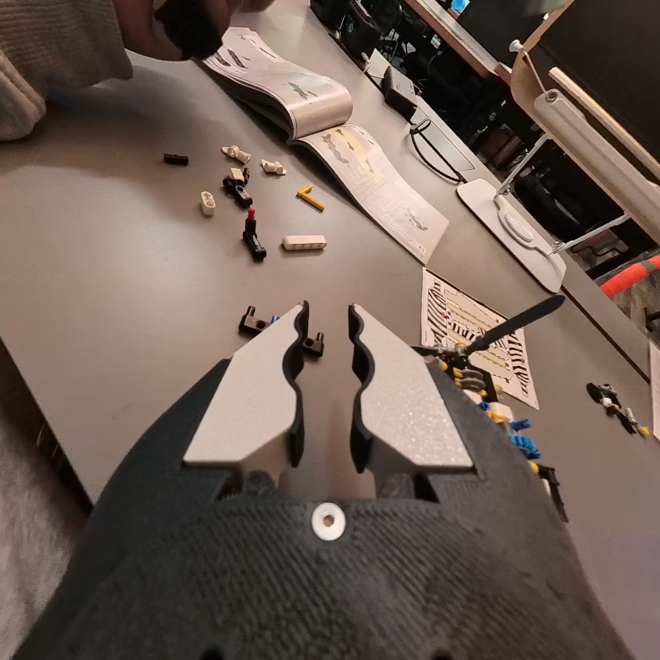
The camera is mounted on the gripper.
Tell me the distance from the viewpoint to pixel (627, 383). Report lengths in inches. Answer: About 15 inches from the camera.
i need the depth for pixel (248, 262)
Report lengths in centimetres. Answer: Estimated at 20 centimetres.
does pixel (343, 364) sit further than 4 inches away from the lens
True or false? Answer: true
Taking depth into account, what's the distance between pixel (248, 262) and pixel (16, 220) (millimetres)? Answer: The distance is about 116 millimetres.
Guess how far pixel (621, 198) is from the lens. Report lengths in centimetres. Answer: Looks like 32 centimetres.
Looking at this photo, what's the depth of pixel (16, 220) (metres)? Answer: I'd say 0.14 metres.
